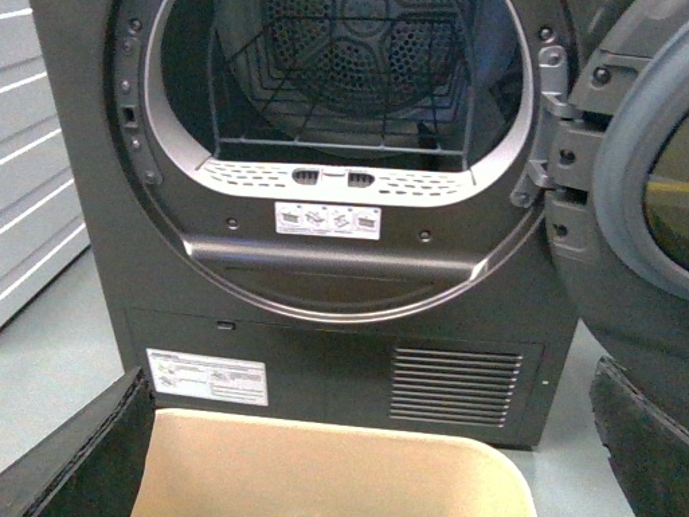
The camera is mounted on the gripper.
Would you say the spot at (x=665, y=418) lies more than 40mm from where the camera is? (Y/N)
=> Y
State how much farther from the camera the spot at (x=613, y=427) is than the spot at (x=82, y=467). No need to be exact.
=> 22mm
Please determine how far apart the spot at (x=613, y=427) and the spot at (x=98, y=480) are. No need to be exact.
=> 85mm
As seen in the photo, which lies farther from the camera: the spot at (x=98, y=480) or the spot at (x=161, y=181)?
=> The spot at (x=161, y=181)
What's the range from the camera to the spot at (x=78, y=67)? No need to be exact.
=> 515mm
Depth reading at the spot at (x=46, y=44)? No need to be exact.
=> 508mm
